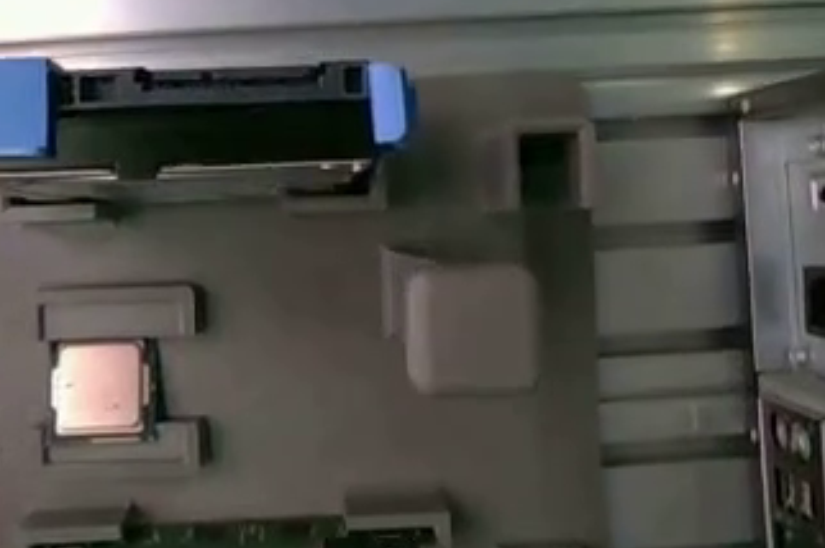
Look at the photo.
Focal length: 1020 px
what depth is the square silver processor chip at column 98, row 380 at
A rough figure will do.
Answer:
14 inches
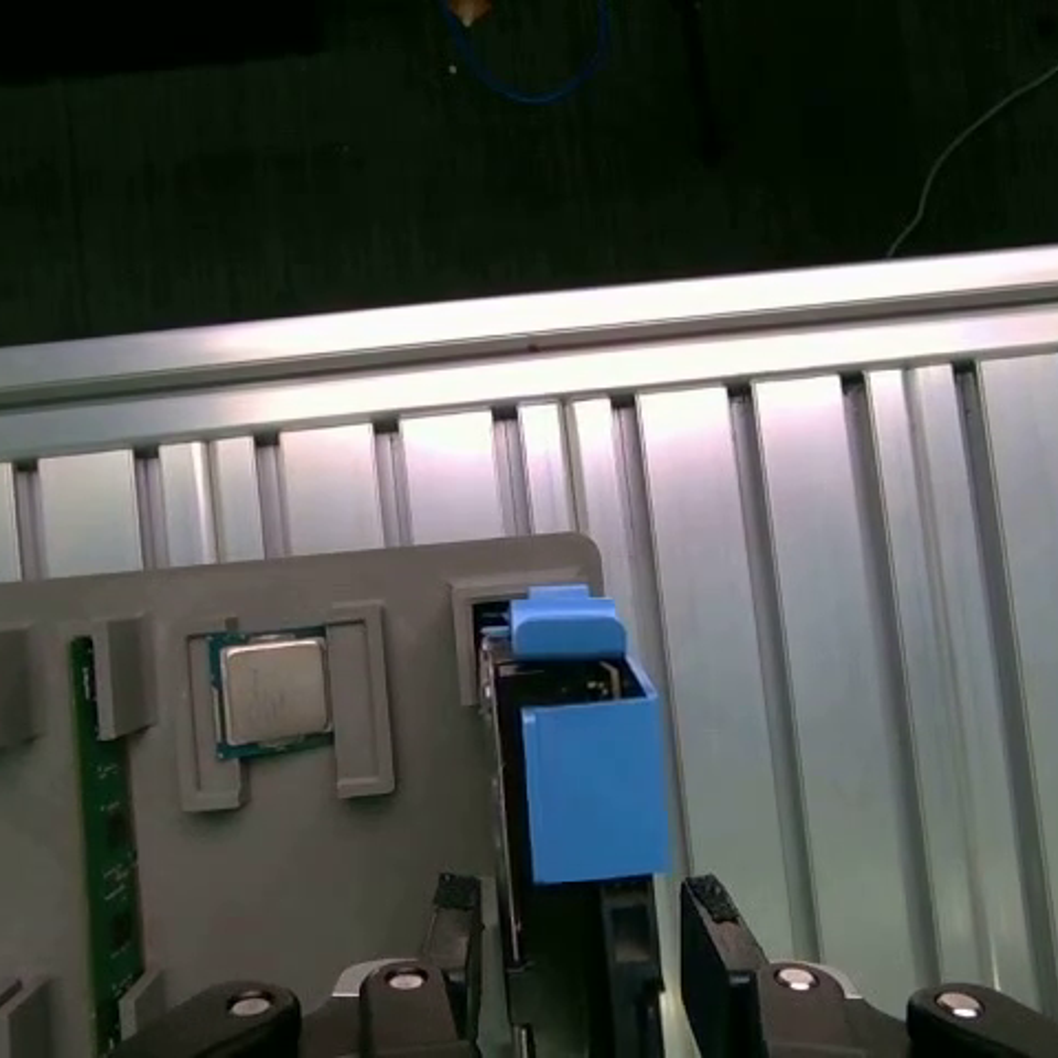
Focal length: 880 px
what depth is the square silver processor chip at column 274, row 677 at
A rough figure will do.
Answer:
10 inches
